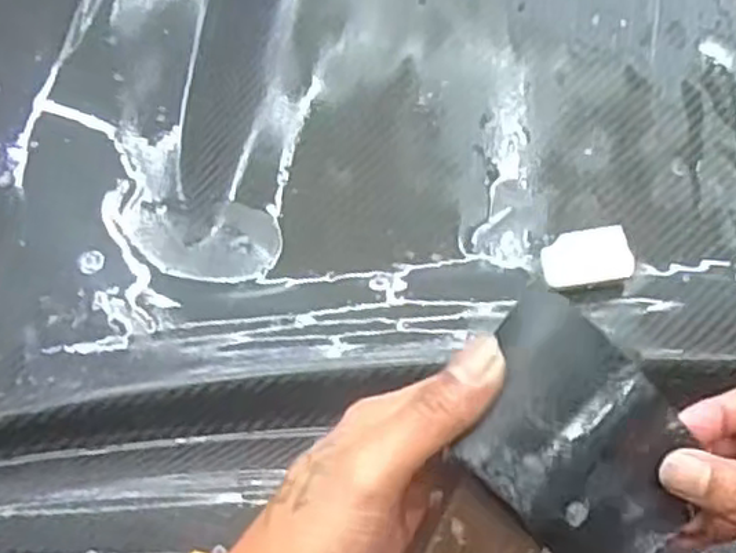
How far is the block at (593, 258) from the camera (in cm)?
47.7
